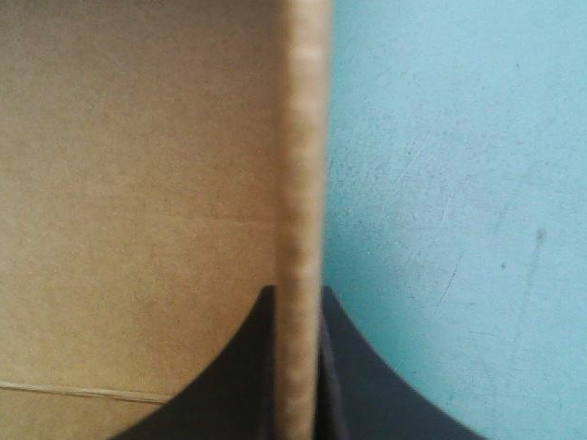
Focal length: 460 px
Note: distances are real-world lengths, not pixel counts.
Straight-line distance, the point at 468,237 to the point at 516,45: 17.1 centimetres.
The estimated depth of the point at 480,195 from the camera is 37.4 centimetres.
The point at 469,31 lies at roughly 39.9 centimetres from the camera.
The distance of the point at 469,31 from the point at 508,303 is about 23.3 centimetres.
